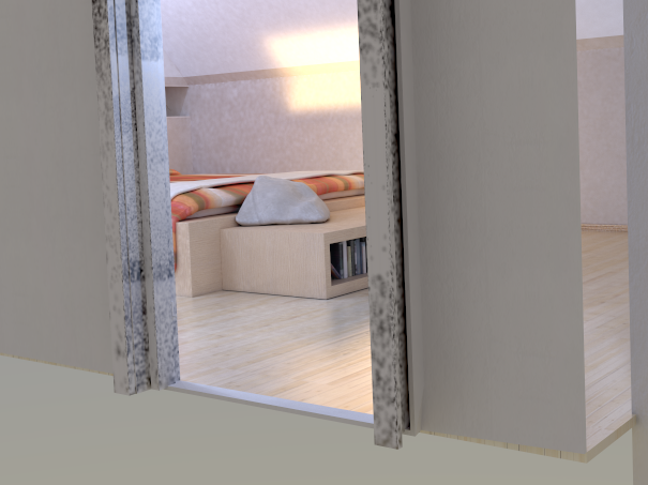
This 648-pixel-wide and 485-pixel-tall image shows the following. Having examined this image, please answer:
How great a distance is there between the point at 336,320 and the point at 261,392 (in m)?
1.05

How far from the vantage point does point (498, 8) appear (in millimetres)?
2205

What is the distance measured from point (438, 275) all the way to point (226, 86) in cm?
631

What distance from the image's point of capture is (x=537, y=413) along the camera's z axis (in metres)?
2.28

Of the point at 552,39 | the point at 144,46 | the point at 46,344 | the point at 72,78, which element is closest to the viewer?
the point at 552,39

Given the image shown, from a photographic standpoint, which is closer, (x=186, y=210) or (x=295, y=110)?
(x=186, y=210)

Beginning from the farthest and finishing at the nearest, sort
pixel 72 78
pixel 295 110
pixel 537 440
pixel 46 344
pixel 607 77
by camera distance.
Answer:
pixel 295 110
pixel 607 77
pixel 46 344
pixel 72 78
pixel 537 440

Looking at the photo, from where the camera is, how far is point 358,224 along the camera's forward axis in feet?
15.2

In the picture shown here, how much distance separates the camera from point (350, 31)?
723 cm

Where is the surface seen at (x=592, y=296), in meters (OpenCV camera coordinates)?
(1.17, 0.23, 4.17)

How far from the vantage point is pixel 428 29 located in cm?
232

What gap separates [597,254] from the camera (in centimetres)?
544

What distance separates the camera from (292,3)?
725cm

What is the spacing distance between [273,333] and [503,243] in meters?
1.57

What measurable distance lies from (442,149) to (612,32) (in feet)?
14.3

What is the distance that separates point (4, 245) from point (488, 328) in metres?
1.96

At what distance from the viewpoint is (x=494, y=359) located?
2.33m

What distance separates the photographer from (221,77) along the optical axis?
330 inches

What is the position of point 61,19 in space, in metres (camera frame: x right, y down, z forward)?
(-0.88, -0.75, 3.15)

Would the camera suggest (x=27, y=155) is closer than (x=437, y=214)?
No

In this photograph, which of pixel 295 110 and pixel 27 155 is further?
pixel 295 110

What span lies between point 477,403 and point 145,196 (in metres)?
1.18

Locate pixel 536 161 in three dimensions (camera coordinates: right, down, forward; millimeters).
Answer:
(491, -189, 2196)
